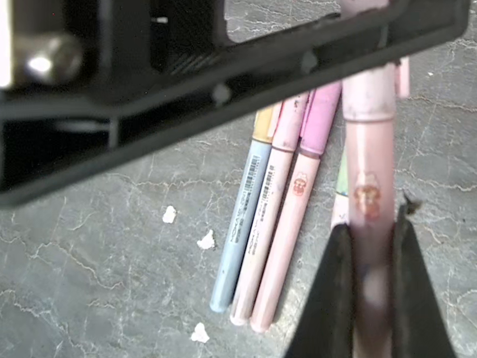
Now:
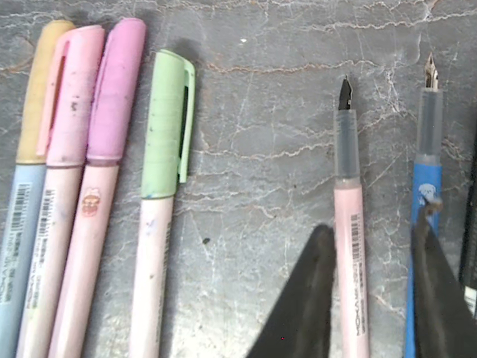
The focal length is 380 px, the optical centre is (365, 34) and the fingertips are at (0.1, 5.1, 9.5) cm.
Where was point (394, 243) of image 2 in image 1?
out of view
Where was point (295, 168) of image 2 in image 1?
[466, 203]
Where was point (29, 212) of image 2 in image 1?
[257, 178]
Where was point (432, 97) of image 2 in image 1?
out of view
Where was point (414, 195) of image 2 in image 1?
out of view
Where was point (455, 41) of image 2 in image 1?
out of view
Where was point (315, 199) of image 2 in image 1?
out of view
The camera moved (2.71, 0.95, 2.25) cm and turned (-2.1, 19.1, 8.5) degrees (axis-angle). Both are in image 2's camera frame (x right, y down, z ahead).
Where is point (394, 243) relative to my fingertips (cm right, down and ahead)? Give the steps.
In image 1: out of view, so can't triangulate
Depth ≈ 16.5 cm
Right of the camera ≈ 1.3 cm
Down from the camera ≈ 8.5 cm
From the fingertips = (right, down, depth) − fingertips = (1.3, 8.5, 16.5) − (0.1, 5.1, 9.5) = (1.2, 3.4, 7.0) cm
If I closed now, would that point be between the fingertips? no
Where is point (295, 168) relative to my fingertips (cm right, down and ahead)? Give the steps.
In image 1: (466, 203)
Lens distortion: small
Corrected for the turn = (466, 203) rotated by (2.1, -19.1, -8.5) degrees = (358, 173)
Parallax in x = 358 − 295 = 63 px
Pixels from centre = 358 − 365 = -7 px
Depth = (focal length × move right − pixels from centre × move ahead) / parallax = (380 × 2.71 − (-7) × 2.25) / 63 = (1029.8 − (-15.75)) / 63 = 1045.55 / 63 = 16.6 cm
Right of the camera ≈ -3.1 cm
Down from the camera ≈ 5.5 cm
From the fingertips = (right, down, depth) − fingertips = (-3.1, 5.5, 16.6) − (0.1, 5.1, 9.5) = (-3.2, 0.4, 7.1) cm
If I closed now, would that point be between the fingertips? no
